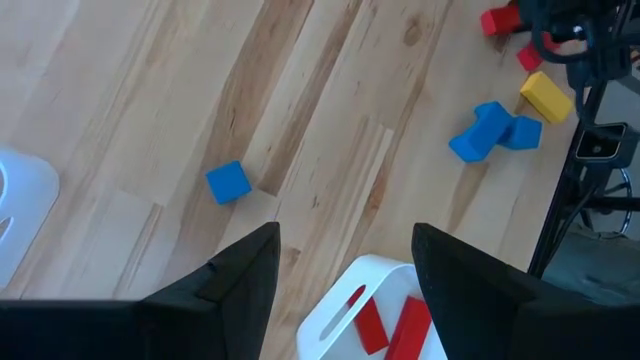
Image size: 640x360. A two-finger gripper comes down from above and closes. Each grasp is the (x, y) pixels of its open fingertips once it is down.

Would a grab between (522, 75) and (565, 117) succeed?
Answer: No

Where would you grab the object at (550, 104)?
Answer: [[527, 113], [553, 79]]

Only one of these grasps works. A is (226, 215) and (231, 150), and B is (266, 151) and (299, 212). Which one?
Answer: A

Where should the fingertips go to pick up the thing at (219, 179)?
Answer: [[201, 194], [255, 171]]

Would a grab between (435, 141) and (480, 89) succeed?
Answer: No

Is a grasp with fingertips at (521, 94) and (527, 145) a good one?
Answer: No

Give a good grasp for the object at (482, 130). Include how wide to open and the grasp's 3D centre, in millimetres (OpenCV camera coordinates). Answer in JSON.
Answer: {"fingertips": [[481, 94], [492, 155]], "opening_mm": 71, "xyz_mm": [190, -67, 371]}

